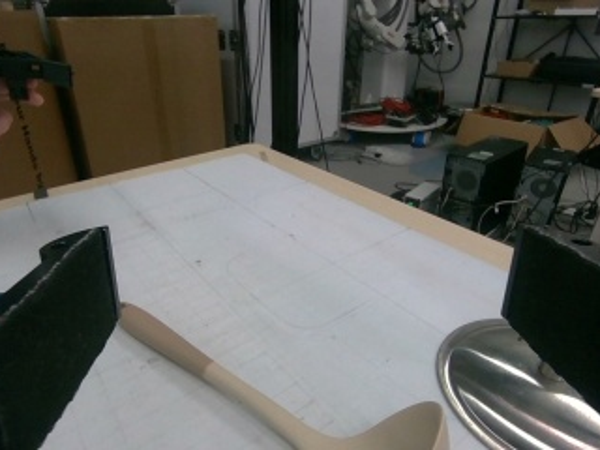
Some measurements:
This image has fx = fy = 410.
1. depth of the spot at pixel column 522, row 25
(A) 1505 cm
(B) 304 cm
(C) 518 cm
(D) 883 cm
(B)
2. camera to the spot at pixel column 25, row 70 distance pls
(A) 40 cm
(B) 20 cm
(A)
3. What is the distance between the camera and the spot at pixel column 105, row 154?
(A) 179 cm
(B) 92 cm
(A)
4. How far is the spot at pixel column 252, row 424 from me, looking through this camera?
(A) 48 cm
(B) 27 cm
(C) 9 cm
(D) 15 cm
(B)
5. Could you estimate how far the spot at pixel column 349, row 377 is from the camera?
(A) 31 cm
(B) 17 cm
(C) 108 cm
(D) 58 cm
(A)
6. Need the farther of the spot at pixel column 119, row 332 and the spot at pixel column 464, row 45 from the camera.
(A) the spot at pixel column 464, row 45
(B) the spot at pixel column 119, row 332
(A)
7. Measure how far the spot at pixel column 349, row 377 and the spot at pixel column 464, row 45 are from each other.
(A) 348 cm
(B) 199 cm
(A)
